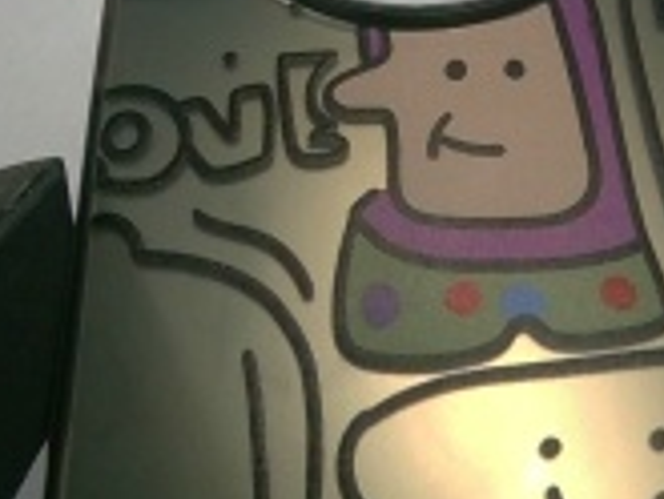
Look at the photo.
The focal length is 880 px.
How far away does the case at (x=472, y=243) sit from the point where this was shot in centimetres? 8.2 cm
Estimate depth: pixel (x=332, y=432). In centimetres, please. 7.5 cm
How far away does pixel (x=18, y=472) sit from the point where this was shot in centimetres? 7.8 cm
